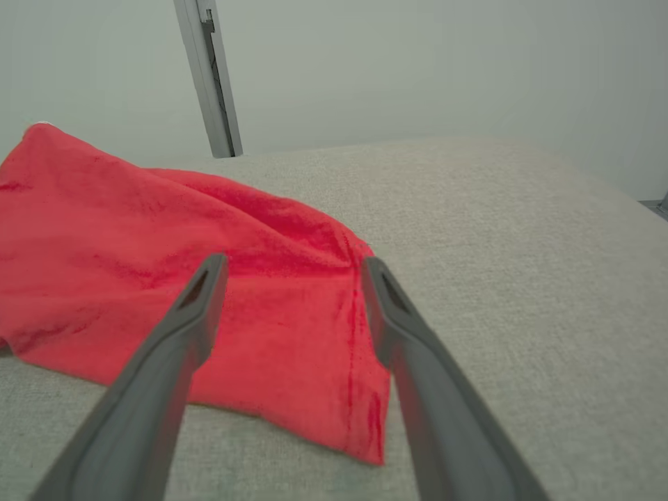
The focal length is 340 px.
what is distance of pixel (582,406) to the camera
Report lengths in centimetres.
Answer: 15.7 centimeters
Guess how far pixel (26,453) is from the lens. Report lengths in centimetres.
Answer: 13.4 centimeters
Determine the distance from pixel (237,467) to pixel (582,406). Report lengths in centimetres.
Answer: 15.2 centimeters
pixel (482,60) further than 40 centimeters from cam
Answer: Yes
